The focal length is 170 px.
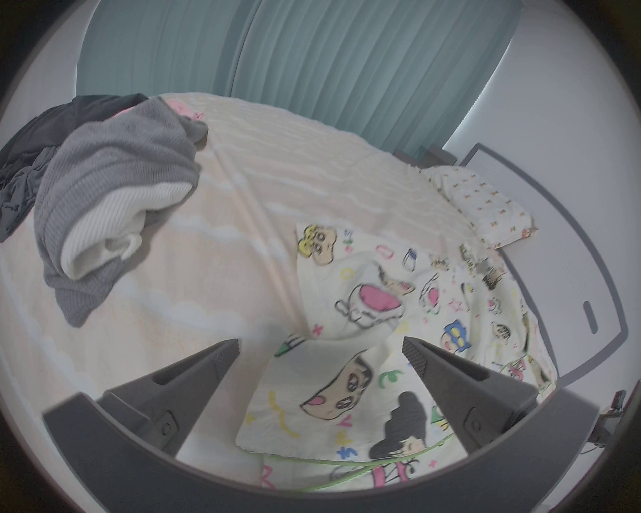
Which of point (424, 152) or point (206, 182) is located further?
point (424, 152)

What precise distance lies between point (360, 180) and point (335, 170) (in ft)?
0.20

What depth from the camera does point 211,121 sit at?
335 mm

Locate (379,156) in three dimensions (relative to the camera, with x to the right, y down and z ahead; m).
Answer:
(0.266, -0.445, 0.680)

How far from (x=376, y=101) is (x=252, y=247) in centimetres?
142.7

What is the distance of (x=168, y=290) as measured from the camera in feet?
0.30

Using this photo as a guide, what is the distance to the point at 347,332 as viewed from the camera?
0.11m

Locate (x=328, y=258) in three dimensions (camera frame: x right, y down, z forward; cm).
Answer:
(0.7, 0.1, 14.5)

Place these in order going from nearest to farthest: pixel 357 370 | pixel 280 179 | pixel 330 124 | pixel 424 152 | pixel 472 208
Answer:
pixel 357 370
pixel 280 179
pixel 472 208
pixel 330 124
pixel 424 152

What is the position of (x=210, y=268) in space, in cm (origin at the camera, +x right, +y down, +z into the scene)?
(-8.0, 0.8, 11.5)

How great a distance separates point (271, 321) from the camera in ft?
0.33

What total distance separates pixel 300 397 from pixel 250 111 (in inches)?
31.78

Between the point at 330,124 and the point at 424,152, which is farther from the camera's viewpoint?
the point at 424,152

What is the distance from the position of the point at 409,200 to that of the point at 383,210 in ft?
0.59

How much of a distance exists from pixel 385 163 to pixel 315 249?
0.68 m

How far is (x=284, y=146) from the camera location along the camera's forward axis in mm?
343

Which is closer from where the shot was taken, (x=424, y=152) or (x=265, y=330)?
(x=265, y=330)

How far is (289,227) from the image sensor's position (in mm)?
173

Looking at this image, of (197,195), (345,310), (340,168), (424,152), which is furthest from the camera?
(424,152)

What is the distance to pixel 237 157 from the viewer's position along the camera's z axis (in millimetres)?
235

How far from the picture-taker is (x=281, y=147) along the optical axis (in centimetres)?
33.4

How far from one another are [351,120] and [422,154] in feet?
2.45

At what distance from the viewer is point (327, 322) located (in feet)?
0.35
